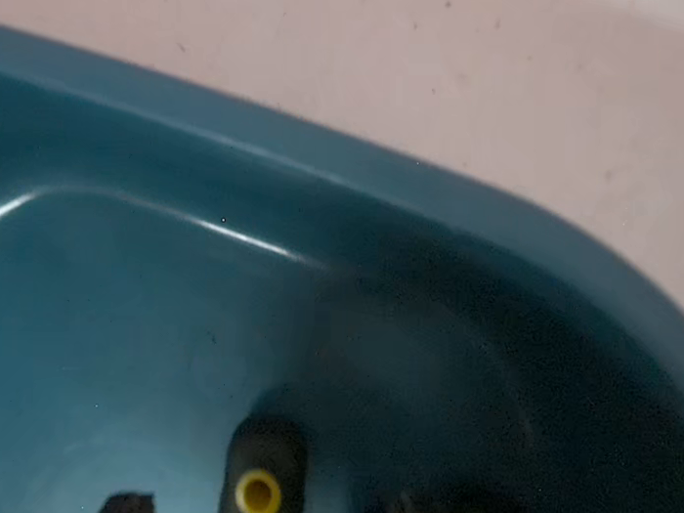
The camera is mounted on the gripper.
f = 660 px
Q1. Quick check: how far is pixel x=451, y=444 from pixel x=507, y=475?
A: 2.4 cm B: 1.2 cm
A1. B

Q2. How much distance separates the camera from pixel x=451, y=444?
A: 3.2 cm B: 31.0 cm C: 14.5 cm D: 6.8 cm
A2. C

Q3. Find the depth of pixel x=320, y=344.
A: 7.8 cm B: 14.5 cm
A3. B

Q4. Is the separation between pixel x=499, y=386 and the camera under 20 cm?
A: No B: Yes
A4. B

